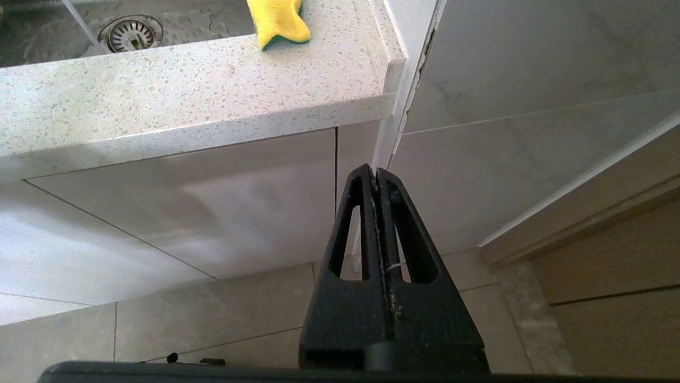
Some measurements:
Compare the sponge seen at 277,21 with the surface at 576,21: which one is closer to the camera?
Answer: surface at 576,21
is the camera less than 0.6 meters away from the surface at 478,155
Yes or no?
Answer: Yes.
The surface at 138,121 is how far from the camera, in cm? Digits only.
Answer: 29.1
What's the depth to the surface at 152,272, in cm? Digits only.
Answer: 84.6
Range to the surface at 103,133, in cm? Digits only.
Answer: 28.6
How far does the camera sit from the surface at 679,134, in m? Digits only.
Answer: 0.467
